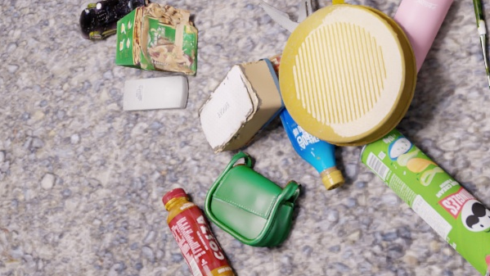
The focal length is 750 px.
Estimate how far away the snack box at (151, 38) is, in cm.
128.9
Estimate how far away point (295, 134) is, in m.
1.093
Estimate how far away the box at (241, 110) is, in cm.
114.9
